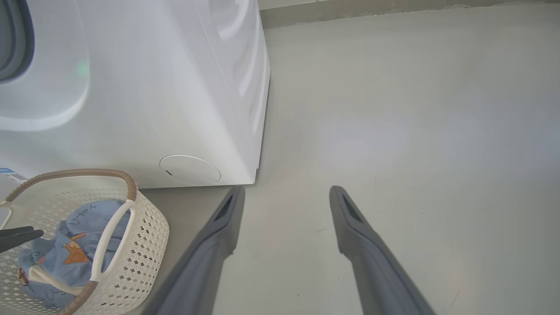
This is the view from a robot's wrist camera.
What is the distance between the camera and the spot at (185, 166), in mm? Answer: About 378 mm from the camera.
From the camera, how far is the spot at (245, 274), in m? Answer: 0.349 m or so.
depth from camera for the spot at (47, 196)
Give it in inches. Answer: Roughly 15.2 in.
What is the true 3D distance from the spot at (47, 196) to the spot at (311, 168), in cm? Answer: Just about 51.6 cm.
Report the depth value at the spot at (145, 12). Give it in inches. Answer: 7.0 in from the camera.
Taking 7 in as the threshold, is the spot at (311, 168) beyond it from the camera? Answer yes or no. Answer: yes
